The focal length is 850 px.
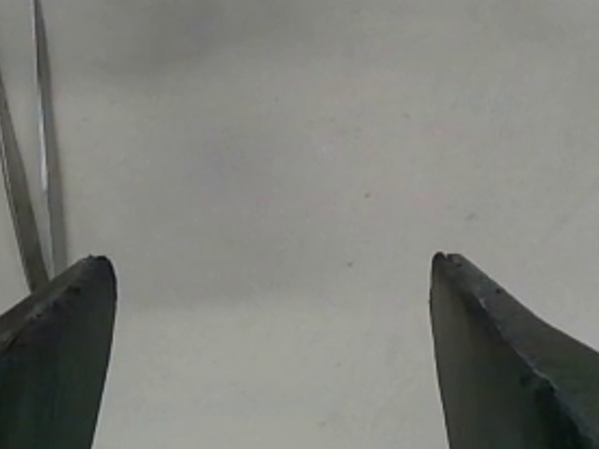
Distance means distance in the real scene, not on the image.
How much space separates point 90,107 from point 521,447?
0.468 ft

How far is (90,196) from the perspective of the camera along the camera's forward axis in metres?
0.22

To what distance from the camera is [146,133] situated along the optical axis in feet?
0.68

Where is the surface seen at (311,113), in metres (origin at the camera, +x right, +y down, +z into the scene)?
(0.003, -0.028, 0.213)

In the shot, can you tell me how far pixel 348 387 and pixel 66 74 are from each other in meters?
0.13

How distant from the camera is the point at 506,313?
0.11 meters

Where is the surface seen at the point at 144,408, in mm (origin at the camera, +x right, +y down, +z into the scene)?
(-46, 54, 261)

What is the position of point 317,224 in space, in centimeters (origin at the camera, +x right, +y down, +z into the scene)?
(0.5, 0.0, 23.3)

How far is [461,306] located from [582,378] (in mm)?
31

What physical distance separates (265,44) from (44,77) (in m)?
0.05

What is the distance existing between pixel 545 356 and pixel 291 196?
134 mm

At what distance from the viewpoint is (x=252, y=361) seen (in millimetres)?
257

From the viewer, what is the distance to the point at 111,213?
220 mm

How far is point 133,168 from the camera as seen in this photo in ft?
0.70

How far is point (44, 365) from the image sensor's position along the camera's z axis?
11.0 cm

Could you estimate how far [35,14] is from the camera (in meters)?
0.19

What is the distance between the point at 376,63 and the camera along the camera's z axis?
208 mm

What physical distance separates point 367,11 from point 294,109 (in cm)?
3.1
